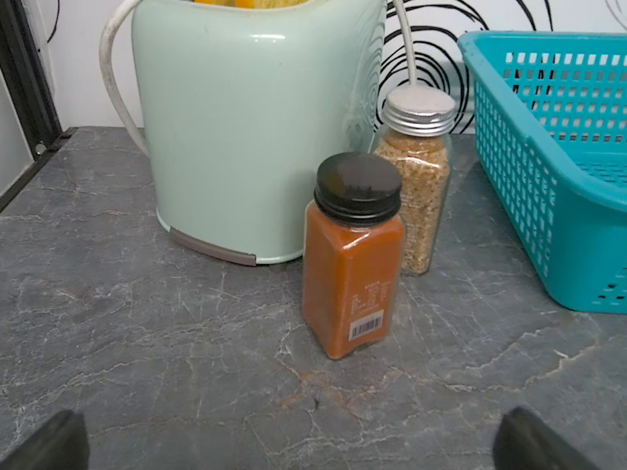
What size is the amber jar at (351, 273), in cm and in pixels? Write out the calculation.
Physical size ≈ 10.3 cm
Endpoints: (348, 352), (358, 154)
Apparent size = √((358 - 348)² + (352 - 154)²) = 198 px
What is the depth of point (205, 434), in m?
0.21
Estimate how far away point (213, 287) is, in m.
0.29
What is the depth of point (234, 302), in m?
0.28
